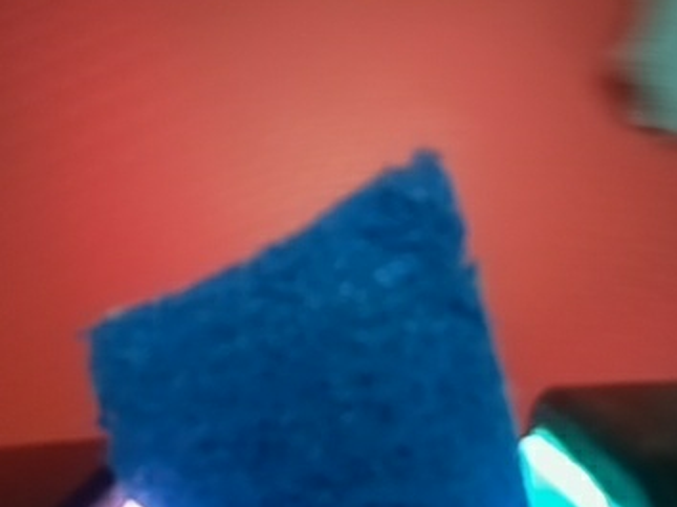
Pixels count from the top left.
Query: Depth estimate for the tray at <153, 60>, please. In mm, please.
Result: 221 mm.
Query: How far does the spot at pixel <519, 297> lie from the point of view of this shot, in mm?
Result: 214 mm.
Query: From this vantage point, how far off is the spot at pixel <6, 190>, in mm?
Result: 215 mm.
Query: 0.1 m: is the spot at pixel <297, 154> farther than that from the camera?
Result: Yes.
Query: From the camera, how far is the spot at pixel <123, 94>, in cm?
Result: 22.0 cm.
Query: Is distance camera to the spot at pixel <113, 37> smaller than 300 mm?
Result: Yes.
